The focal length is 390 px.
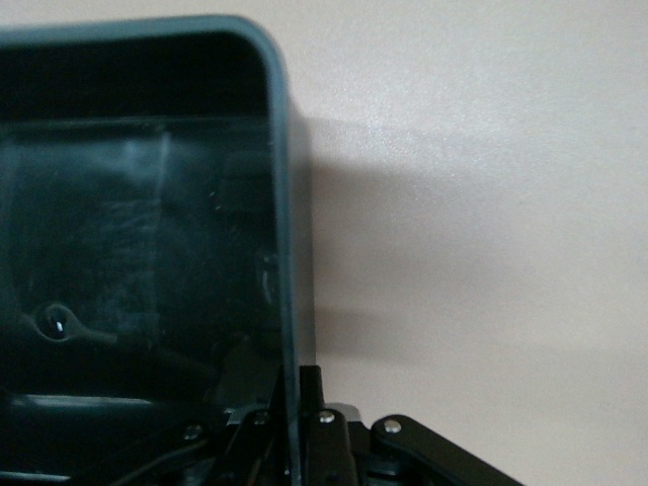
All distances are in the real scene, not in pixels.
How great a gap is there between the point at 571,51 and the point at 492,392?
180 millimetres

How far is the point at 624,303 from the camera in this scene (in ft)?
0.673

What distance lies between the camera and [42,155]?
206 millimetres

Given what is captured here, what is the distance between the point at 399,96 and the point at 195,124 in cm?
10.2

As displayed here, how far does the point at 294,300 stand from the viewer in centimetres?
11.3

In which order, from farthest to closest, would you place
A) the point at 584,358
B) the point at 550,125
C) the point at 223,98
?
the point at 584,358 > the point at 550,125 > the point at 223,98

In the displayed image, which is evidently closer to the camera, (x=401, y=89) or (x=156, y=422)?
(x=401, y=89)

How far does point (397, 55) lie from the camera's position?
0.624 ft

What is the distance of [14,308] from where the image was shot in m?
0.221

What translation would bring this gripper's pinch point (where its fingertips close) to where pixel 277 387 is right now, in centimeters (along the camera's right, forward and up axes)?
(-0.7, -2.3, 0.8)

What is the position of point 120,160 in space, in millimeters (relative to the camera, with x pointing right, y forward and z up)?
(-107, 203, 44)

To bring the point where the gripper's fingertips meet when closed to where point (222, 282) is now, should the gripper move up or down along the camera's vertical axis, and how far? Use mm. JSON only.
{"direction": "up", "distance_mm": 39}

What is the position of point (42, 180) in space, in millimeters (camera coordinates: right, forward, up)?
(-153, 209, 34)

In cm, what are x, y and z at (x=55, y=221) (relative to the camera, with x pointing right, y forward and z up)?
(-14.8, 21.2, 1.3)

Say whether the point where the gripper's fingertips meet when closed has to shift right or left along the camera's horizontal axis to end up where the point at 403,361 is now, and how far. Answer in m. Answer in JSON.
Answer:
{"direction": "right", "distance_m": 0.054}

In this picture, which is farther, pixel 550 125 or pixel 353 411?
pixel 353 411

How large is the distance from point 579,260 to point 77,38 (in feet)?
0.749

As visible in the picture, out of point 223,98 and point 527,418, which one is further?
point 527,418

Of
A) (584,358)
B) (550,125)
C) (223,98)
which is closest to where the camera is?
(223,98)

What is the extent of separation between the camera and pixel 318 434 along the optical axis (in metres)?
0.108

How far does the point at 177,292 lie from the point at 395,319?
12.0 cm

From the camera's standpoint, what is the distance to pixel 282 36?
19.1 cm

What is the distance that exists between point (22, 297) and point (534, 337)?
28.6 centimetres

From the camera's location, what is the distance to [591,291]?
0.673ft

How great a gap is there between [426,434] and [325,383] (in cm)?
12.7

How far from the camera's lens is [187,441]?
10.5cm

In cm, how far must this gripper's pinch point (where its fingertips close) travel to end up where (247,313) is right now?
6.2
